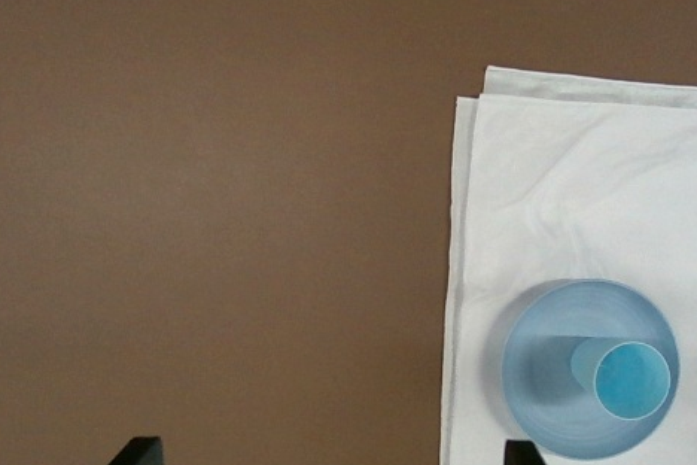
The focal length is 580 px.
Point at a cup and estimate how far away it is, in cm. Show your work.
Location: (624, 374)
Endpoints: (575, 379), (670, 379)
Span in pixels = 670 − 575 = 95 px
Physical span ≈ 9.1 cm
Distance from the camera = focal length × physical span ÷ span in pixels = 580 × 9.1 ÷ 95 = 55.6 cm
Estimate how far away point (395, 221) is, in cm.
63.2
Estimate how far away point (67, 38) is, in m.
0.616
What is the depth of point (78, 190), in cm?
62.3
